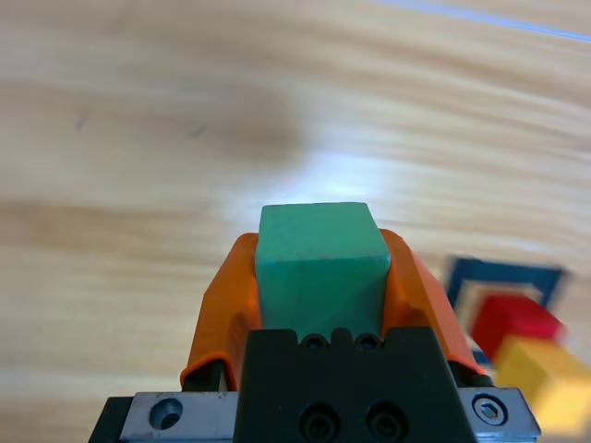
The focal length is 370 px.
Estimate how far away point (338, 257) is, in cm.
11.1
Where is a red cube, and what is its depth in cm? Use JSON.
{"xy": [505, 314], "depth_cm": 26.3}
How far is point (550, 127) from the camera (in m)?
0.238
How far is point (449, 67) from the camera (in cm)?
21.8
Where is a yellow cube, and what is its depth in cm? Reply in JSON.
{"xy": [552, 380], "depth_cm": 21.8}
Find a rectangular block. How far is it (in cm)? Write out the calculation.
Pixel: (323, 254)
Edge pixels: (256, 273), (389, 268)
Span in pixels = sqrt((389 - 256)^2 + (273 - 268)^2) = 133 px
Physical span ≈ 4.1 cm
Depth = focal length * physical span / span in pixels = 370 * 4.1 / 133 = 11.4 cm
